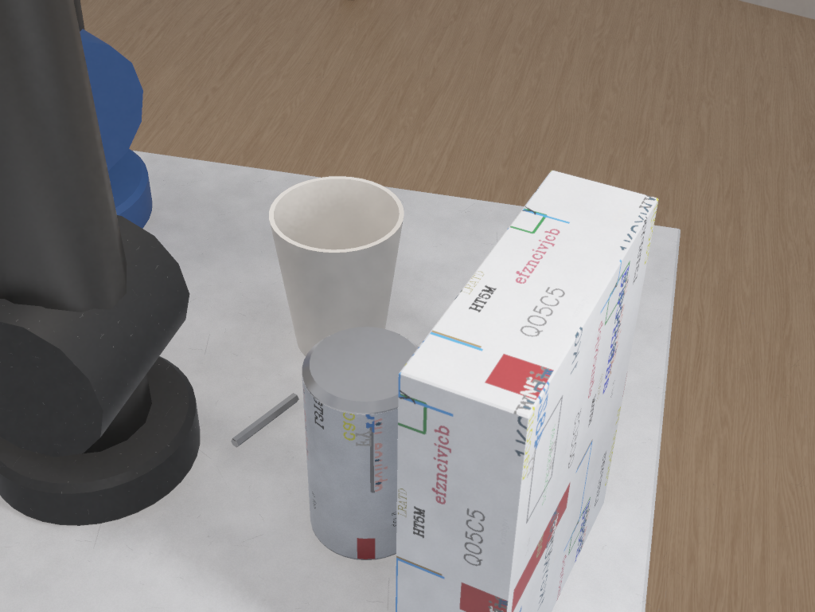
Q1. Depth reading at the cup located at (336, 275), in cm?
A1. 71.3

Q2. Can you tell how far the box located at (520, 405) is from the camera, in cm?
A2. 43.5

Q3. What distance separates the cup located at (336, 275) from the can located at (354, 439), in cm?
A3. 15.6

Q4. The can located at (354, 439) is less than 30 cm from camera, true? True or false?
A4. False

Q5. Checking: how far is the spot at (657, 80) from my camera right now, in cm?
A5. 264.7

